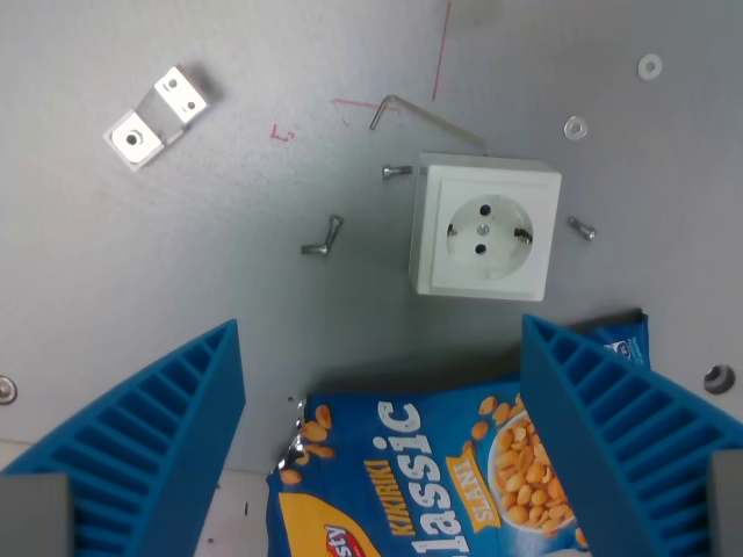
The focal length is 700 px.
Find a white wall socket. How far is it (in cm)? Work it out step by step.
Position in the image: (481, 205)
Edge pixels: (479, 297), (490, 157)
Apparent span = sqrt((490 - 479)**2 + (297 - 157)**2) = 140 px
True span ~ 6.8 cm
Depth = focal length * true span / apparent span = 700 * 6.8 / 140 = 34.0 cm
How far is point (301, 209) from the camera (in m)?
0.372
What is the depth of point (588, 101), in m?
0.360
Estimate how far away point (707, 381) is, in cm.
41.4
